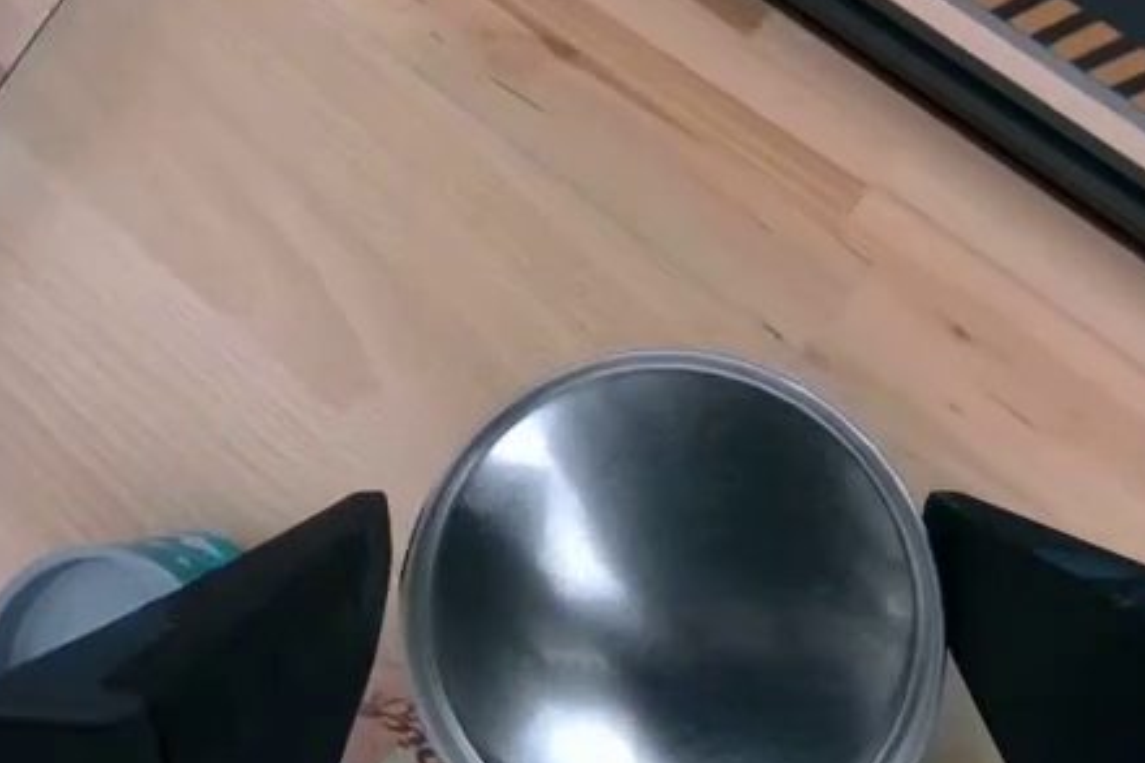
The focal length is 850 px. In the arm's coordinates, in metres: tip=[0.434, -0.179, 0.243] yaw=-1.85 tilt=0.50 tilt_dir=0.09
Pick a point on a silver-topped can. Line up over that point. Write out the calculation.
Silver-topped can: pixel (662, 595)
Where the gripper would land: (672, 523)
Error right in the picture ≈ -0.001 m
Error up in the picture ≈ -0.009 m
Picture right, in the arm's axes = (cos(yaw), sin(yaw)) = (cos(-1.85), sin(-1.85)) = (-0.276, -0.961)
Picture up, in the arm's axes = (-sin(yaw), cos(yaw)) = (0.961, -0.276)
Move = error right × picture right + error up × picture up = -0.001 × (-0.276, -0.961) + (-0.009) × (0.961, -0.276) = (-0.008, 0.003) m
Goal = tip + move = (0.434, -0.179) + (-0.008, 0.003) = (0.426, -0.176) m
Distance to move = √((-0.008)² + 0.003²) = 0.009 m
Lined up to begin with (within 0.02 m)? 0.009 < 0.02, so yes
